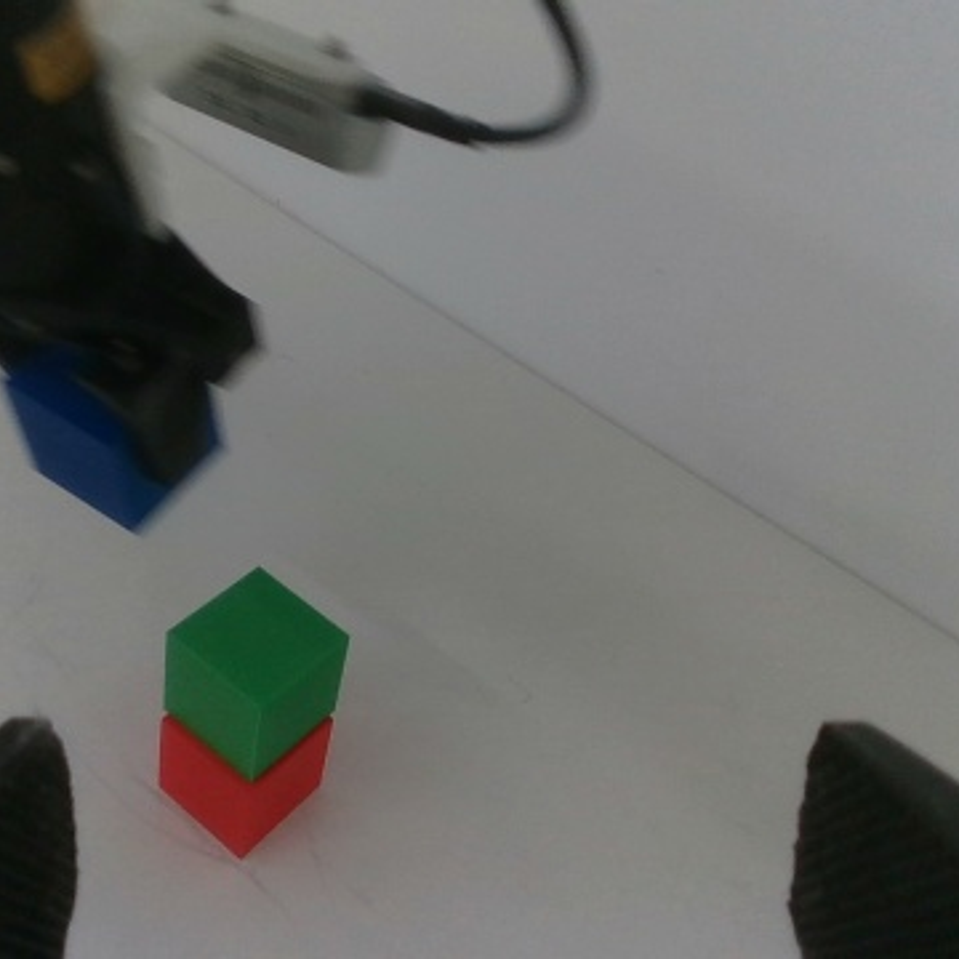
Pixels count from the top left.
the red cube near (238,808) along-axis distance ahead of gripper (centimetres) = 30.5
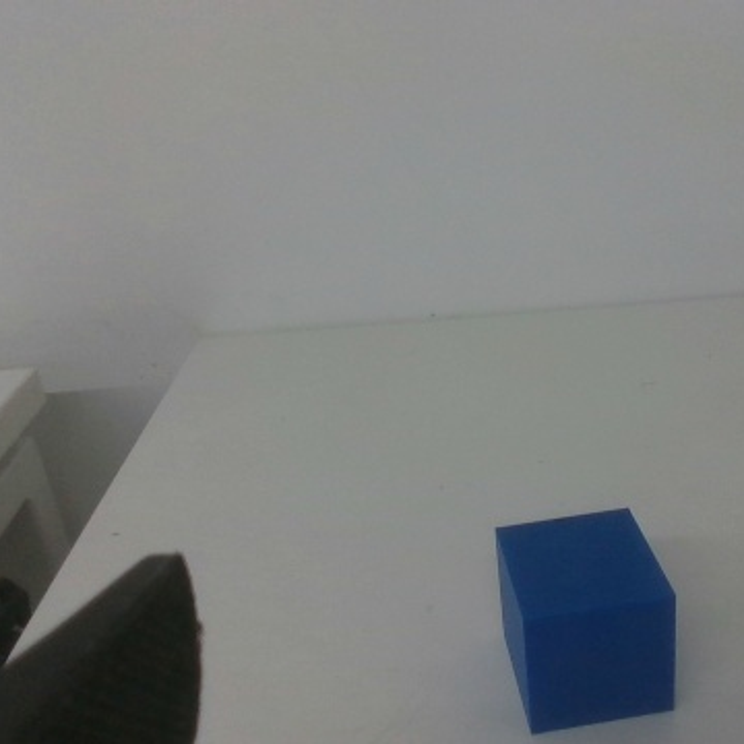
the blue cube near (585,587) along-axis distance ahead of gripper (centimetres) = 15.2
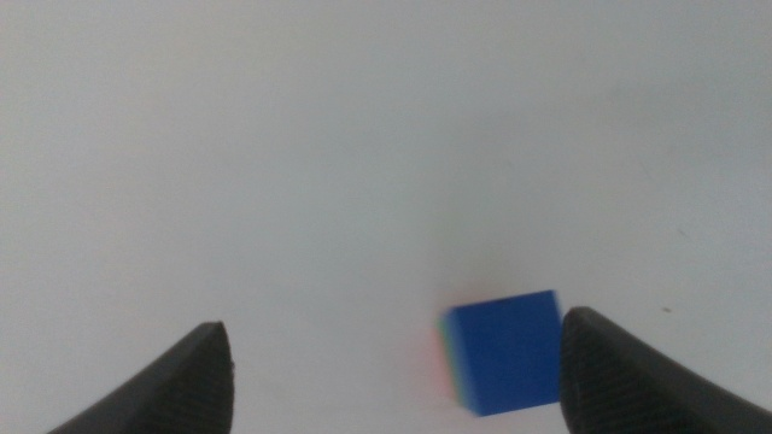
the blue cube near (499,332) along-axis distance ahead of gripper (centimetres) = 18.3
